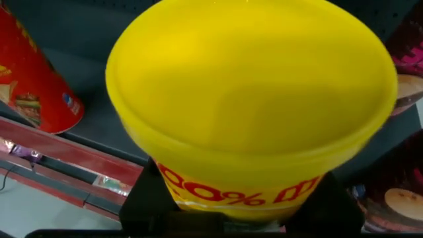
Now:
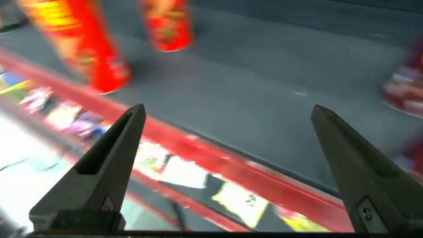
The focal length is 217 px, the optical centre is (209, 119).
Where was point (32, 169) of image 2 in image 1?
out of view
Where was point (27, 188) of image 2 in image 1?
out of view
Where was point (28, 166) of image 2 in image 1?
out of view
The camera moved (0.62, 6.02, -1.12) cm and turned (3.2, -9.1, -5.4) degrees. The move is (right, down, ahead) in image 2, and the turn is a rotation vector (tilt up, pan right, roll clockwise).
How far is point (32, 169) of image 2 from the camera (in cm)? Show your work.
In image 1: out of view, so can't triangulate
Depth ≈ 127.2 cm
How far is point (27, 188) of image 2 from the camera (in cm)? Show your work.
In image 1: out of view, so can't triangulate
Depth ≈ 121.3 cm
